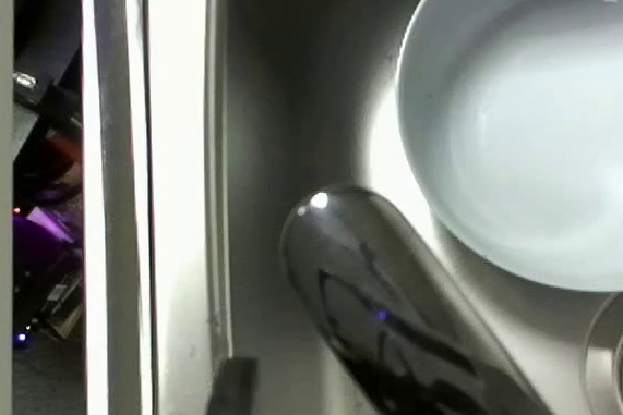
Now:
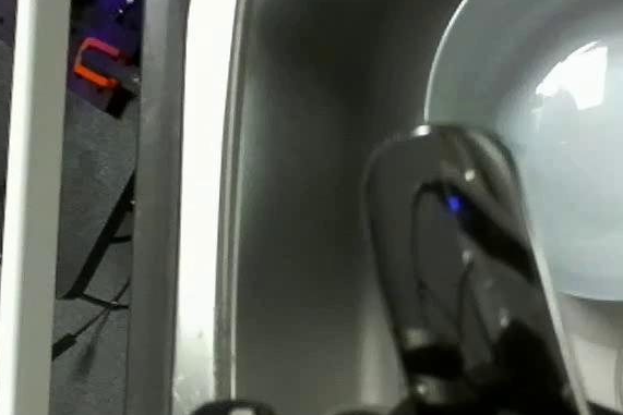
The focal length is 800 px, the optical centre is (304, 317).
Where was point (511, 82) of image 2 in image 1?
[457, 81]
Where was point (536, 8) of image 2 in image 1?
[484, 5]
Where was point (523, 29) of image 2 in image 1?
[471, 27]
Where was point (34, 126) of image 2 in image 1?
out of view
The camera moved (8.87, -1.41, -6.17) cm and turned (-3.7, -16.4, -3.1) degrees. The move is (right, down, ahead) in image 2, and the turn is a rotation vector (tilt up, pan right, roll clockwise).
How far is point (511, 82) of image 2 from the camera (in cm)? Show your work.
Match in image 1: (457, 81)
Lens distortion: small
Corrected for the turn = (457, 81) rotated by (3.7, 16.4, 3.1) degrees = (739, 11)
Shift in x = 739 - 511 = 228 px
Pixels from centre = 739 - 304 = 435 px
Depth = (focal length · move right - pixels from centre · move ahead) / shift = (800 · 8.87 - 435 · (-6.17)) / 228 = (7096 - (-2683.95)) / 228 = 9779.95 / 228 = 42.9 cm
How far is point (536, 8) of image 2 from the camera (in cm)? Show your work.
Match in image 1: (484, 5)
Lens distortion: small
Corrected for the turn = (484, 5) rotated by (3.7, 16.4, 3.1) degrees = (781, -81)
Shift in x = 781 - 536 = 245 px
Pixels from centre = 781 - 304 = 477 px
Depth = (focal length · move right - pixels from centre · move ahead) / shift = (800 · 8.87 - 477 · (-6.17)) / 245 = (7096 - (-2943.09)) / 245 = 10039.09 / 245 = 41.0 cm
